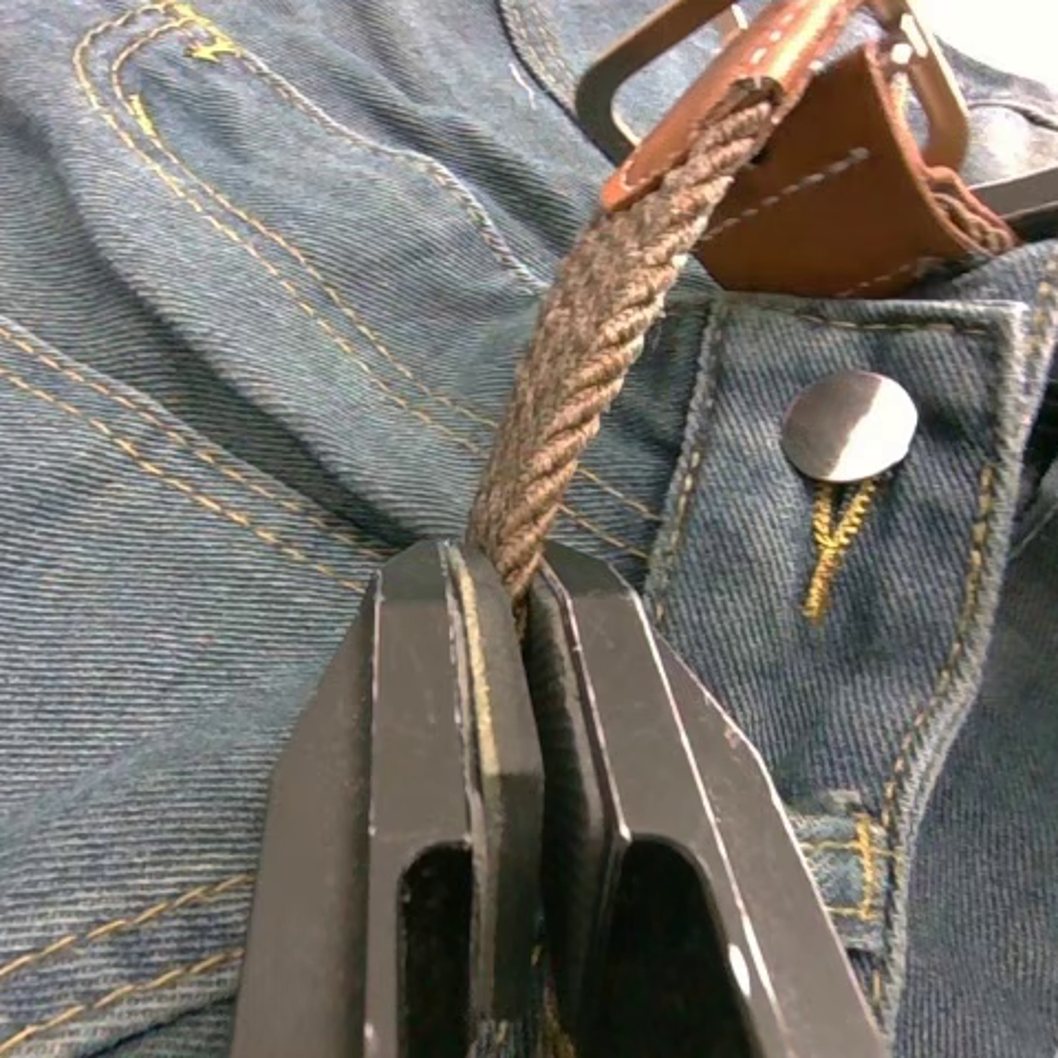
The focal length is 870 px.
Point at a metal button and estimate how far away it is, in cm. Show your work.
Location: (847, 428)
Edge pixels: (783, 426), (915, 426)
Size in pixels = 915 - 783 = 132 px
True size: about 1.6 cm
Distance from the camera = focal length * true size / size in pixels = 870 * 1.6 / 132 = 10.5 cm
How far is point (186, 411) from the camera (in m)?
0.129
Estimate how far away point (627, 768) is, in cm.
6.0
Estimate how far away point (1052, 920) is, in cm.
11.4
